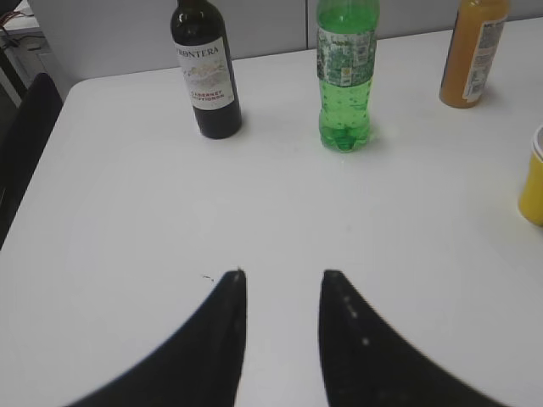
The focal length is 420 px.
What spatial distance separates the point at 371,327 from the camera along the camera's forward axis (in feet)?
0.284

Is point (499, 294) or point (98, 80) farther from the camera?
point (98, 80)

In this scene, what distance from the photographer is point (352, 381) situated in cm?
7.8

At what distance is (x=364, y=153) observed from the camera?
52.0 centimetres

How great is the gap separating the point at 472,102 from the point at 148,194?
0.436 m

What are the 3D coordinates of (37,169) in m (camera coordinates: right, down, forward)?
(-0.306, -0.029, 0.543)

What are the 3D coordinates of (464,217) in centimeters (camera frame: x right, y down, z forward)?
(19.9, 2.7, 43.9)

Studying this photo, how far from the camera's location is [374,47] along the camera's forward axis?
1.434ft

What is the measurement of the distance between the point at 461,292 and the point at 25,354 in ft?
1.285

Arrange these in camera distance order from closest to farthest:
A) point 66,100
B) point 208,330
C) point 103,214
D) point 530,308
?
point 208,330
point 530,308
point 103,214
point 66,100

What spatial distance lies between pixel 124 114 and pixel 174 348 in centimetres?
59.2

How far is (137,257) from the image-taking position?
433 mm

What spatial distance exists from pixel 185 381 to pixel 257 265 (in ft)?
1.152

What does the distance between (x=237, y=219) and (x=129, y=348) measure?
6.51 inches

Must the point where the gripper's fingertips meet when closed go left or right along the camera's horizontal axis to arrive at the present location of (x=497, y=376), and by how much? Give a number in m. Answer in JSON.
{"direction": "right", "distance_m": 0.171}

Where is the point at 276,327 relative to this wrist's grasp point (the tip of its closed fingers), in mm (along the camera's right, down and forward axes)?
(-1, 88, 248)

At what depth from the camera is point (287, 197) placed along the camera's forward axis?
47.7 cm

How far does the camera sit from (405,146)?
0.524 m

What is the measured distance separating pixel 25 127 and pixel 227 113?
1.074ft

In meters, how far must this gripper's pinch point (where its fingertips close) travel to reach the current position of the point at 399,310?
0.283

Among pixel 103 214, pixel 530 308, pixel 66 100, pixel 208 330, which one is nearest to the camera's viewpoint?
pixel 208 330

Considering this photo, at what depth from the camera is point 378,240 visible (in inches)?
16.76

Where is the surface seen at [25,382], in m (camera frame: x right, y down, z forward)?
(-0.208, 0.160, 0.350)

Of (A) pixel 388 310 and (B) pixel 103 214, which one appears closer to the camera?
(A) pixel 388 310

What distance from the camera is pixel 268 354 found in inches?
13.88

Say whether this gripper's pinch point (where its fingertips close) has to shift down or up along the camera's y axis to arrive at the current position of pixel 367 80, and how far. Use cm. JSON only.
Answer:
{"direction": "up", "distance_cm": 15.6}
